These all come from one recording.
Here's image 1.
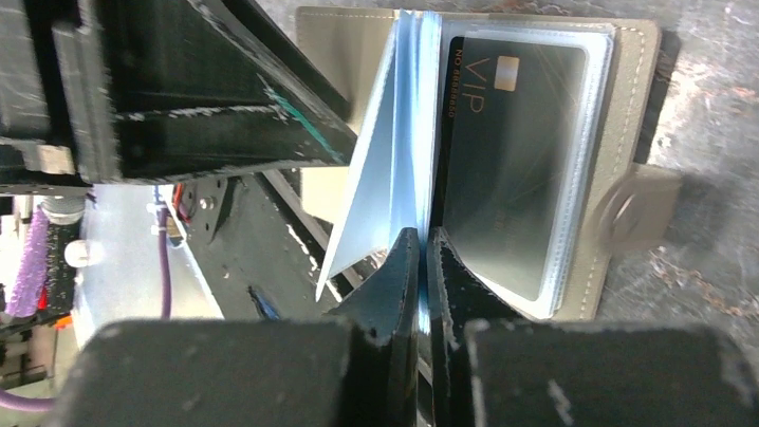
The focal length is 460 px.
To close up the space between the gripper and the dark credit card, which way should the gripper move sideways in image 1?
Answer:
right
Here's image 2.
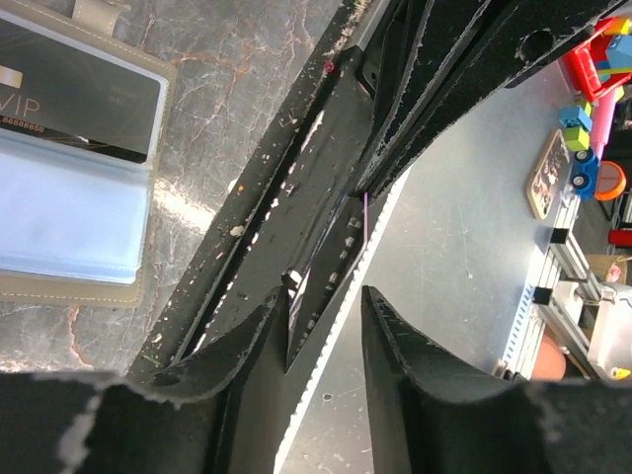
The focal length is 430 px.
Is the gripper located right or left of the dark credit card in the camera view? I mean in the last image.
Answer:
right
